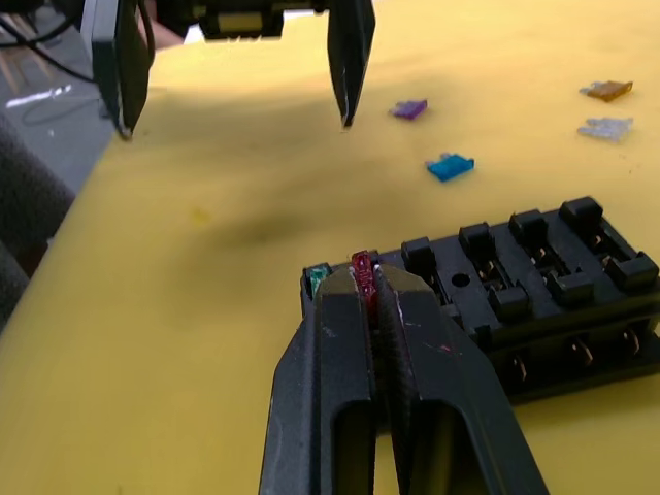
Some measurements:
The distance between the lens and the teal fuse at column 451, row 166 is 21.4 centimetres.
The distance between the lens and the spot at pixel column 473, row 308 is 11.6 centimetres.
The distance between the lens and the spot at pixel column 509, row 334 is 11.2 centimetres.
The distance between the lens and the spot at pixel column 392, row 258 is 13.3 centimetres.
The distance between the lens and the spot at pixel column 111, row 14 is 14.3 centimetres.
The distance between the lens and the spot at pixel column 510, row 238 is 13.4 centimetres.
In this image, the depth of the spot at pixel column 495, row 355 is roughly 11.5 centimetres.
